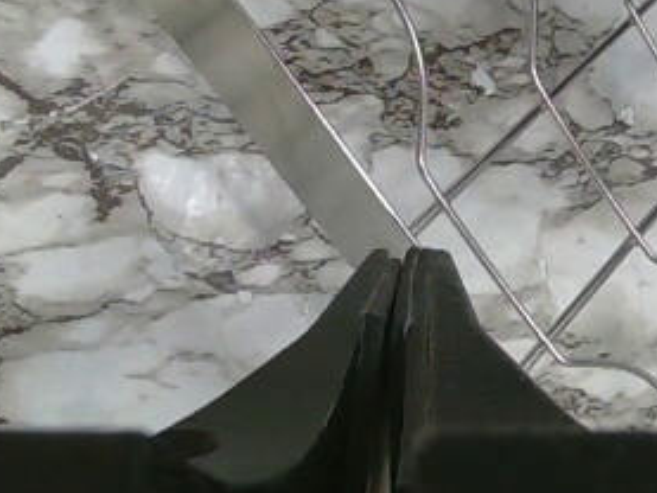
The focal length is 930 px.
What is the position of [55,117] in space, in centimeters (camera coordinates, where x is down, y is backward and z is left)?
(-2.8, -20.9, 5.9)

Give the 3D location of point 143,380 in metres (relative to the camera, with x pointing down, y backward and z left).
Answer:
(0.029, -0.216, 0.040)

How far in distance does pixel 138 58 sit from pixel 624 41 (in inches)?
6.03

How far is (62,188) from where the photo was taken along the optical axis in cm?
20.9

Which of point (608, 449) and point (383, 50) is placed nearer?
point (608, 449)

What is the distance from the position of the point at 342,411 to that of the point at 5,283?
137mm

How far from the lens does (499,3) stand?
0.261m

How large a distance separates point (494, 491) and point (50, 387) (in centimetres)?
18.7

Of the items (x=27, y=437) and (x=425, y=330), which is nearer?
(x=27, y=437)

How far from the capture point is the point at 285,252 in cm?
23.1

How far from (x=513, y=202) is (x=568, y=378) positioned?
0.054 meters

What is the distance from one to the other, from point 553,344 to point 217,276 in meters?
0.102

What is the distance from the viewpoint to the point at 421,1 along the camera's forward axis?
25.0 centimetres

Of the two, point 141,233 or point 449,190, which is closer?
point 141,233

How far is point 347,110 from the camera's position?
0.239 m

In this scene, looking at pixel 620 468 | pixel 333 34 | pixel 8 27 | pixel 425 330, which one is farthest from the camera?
pixel 333 34

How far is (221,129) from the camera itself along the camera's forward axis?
0.225m

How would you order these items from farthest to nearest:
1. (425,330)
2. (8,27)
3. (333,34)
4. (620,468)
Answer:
1. (333,34)
2. (8,27)
3. (425,330)
4. (620,468)

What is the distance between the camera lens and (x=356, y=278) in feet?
0.420

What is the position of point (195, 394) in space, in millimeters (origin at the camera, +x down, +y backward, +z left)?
(33, -221, 29)

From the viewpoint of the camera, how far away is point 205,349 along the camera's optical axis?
22.2 centimetres

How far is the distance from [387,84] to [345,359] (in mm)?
157

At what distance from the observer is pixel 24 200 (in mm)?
206
